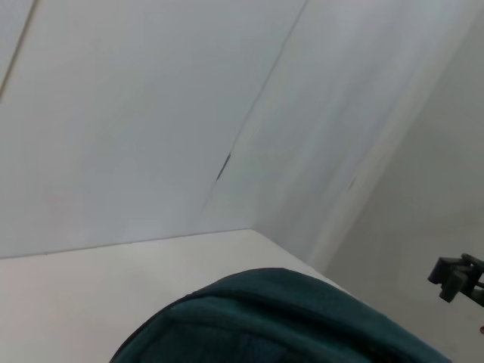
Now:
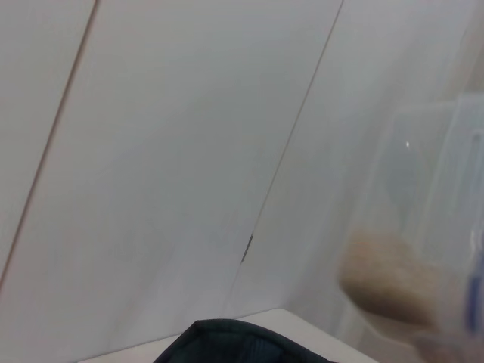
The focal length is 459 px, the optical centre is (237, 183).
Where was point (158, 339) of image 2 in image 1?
[130, 244]
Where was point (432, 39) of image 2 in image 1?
out of view
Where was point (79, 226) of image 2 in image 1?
[52, 122]
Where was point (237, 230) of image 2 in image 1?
[215, 148]
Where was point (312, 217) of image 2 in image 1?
[292, 145]
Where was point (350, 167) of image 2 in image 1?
[335, 98]
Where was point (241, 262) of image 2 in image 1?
[216, 180]
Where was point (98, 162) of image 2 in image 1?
[73, 59]
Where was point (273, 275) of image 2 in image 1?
[247, 197]
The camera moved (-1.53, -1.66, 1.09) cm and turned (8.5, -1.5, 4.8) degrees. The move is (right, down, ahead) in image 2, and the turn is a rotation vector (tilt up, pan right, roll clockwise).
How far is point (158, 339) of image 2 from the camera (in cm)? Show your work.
Same point in image 1: (130, 244)
Lens distortion: small
With the camera's turn undone = (130, 244) rotated by (-8.5, 1.5, -4.8) degrees = (148, 323)
Disparity in y = 323 - 339 = -16 px
Pixels from centre = 323 - 183 = 140 px
Depth = (focal length × move down - pixels from centre × move ahead) / disparity = (459 × (-1.66) - 140 × 1.09) / (-16) = (-761.94 - 152.6) / (-16) = -914.54 / (-16) = 57.2 cm
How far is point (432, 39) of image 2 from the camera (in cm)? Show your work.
Same point in image 1: out of view, so can't triangulate
Estimated depth ≈ 102.4 cm
